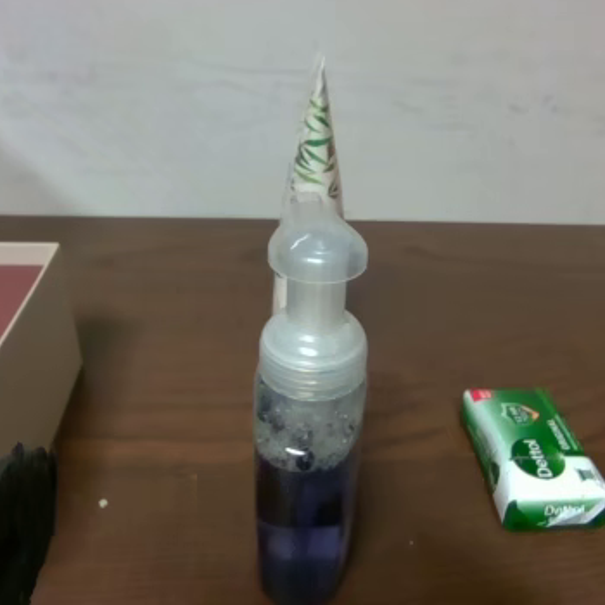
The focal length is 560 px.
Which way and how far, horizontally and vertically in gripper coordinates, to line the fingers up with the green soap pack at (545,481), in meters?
right by 0.108m, down by 0.134m

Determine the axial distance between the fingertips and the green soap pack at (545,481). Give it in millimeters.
147mm

